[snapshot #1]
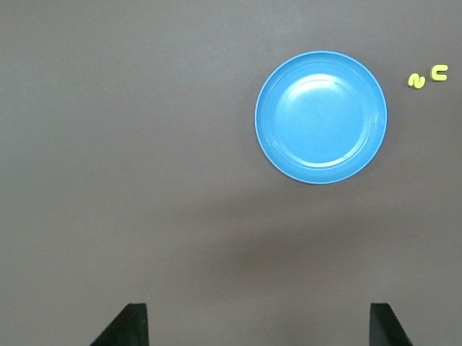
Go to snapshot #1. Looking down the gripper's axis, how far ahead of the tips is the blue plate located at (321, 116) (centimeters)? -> 42.8
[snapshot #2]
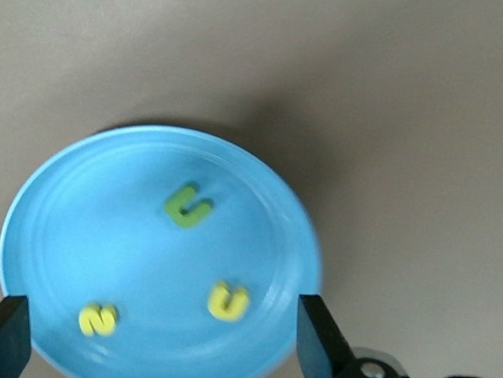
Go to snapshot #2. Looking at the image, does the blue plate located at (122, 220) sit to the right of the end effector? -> no
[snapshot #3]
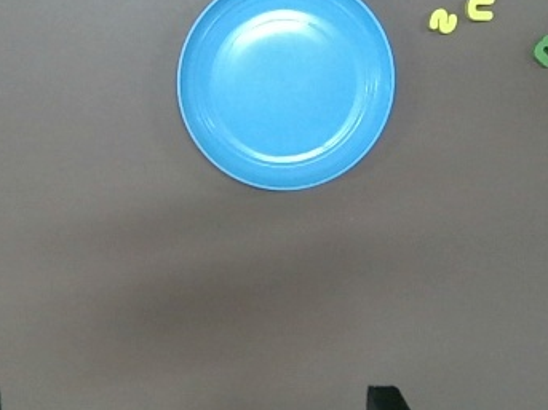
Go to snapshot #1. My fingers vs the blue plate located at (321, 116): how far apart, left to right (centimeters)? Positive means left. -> -6.7
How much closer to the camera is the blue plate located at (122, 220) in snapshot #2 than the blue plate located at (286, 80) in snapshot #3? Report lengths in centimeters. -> 29.2
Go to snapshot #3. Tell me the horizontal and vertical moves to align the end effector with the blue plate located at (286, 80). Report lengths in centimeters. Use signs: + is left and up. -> (-6.7, 10.4)
